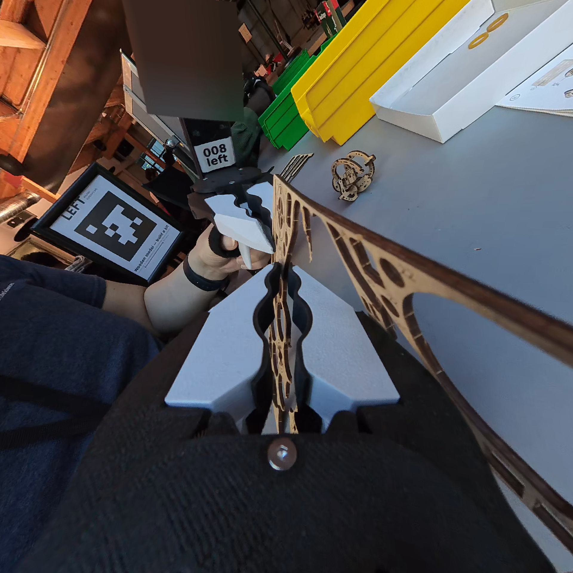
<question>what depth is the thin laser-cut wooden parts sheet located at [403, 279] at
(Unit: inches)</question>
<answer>~2.3 inches</answer>
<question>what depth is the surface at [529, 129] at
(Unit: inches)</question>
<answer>~7.4 inches</answer>
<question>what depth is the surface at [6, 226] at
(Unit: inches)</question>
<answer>~178.4 inches</answer>
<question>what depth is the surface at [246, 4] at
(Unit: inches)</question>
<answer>~183.5 inches</answer>
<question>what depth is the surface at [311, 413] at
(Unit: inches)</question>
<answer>~6.6 inches</answer>
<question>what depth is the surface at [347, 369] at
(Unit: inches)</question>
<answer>~2.9 inches</answer>
